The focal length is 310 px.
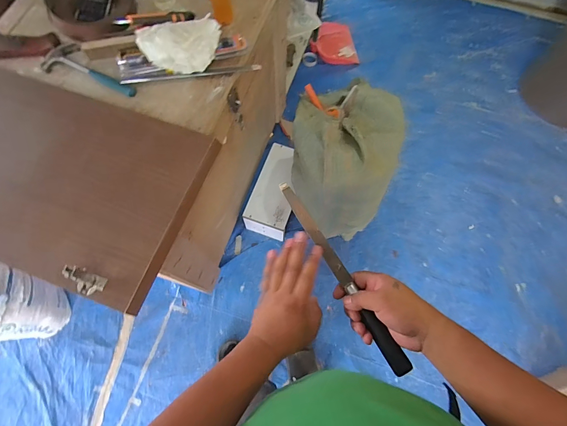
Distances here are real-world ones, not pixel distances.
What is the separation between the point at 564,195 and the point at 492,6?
135.5 cm

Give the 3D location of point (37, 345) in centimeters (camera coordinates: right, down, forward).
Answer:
(-99.2, 53.3, 125.3)

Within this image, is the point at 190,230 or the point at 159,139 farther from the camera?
the point at 190,230

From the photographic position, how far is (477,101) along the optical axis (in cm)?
169.0

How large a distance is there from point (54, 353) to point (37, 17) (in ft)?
3.897

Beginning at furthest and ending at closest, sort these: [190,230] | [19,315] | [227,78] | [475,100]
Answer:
[475,100]
[19,315]
[190,230]
[227,78]

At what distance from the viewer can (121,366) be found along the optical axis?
4.015ft

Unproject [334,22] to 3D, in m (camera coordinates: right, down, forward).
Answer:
(0.309, -1.143, 1.867)

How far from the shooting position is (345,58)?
5.847 feet

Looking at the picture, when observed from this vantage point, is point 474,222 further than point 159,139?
Yes

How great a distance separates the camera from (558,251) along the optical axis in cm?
139.2

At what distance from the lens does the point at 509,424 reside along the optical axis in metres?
0.320

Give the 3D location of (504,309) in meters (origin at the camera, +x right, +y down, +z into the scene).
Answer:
(0.932, 0.408, 1.309)

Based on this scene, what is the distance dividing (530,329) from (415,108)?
1.196 metres

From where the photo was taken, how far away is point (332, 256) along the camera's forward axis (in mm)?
469

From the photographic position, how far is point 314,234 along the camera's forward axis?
1.615 ft

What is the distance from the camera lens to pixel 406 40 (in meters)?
1.716

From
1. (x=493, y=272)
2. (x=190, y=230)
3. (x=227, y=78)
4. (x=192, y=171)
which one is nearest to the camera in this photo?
(x=192, y=171)

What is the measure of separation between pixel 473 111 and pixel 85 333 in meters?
2.139

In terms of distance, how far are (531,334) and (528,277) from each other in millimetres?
235

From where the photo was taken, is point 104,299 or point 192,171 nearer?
point 104,299

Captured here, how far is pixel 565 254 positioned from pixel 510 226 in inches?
9.83

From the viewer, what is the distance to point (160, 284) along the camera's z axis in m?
1.305
